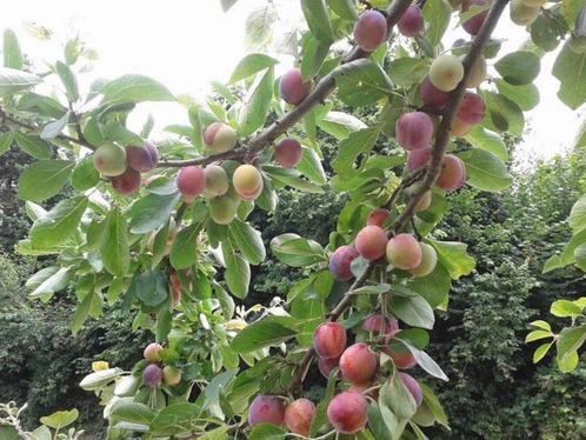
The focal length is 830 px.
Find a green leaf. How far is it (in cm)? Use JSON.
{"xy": [134, 91], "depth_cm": 93.5}
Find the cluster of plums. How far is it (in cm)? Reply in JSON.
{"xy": [350, 371], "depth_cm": 81.2}
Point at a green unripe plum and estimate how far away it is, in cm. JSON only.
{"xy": [446, 72], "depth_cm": 86.2}
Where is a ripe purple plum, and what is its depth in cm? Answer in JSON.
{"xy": [414, 131], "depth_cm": 88.3}
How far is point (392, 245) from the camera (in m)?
0.879
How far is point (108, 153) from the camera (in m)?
0.959
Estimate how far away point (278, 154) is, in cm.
111.8
